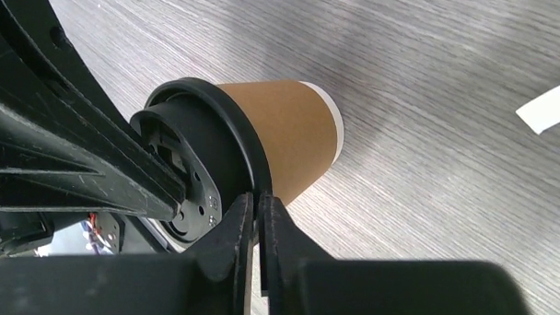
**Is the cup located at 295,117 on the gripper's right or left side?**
right

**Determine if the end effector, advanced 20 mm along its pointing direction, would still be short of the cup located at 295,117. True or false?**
true

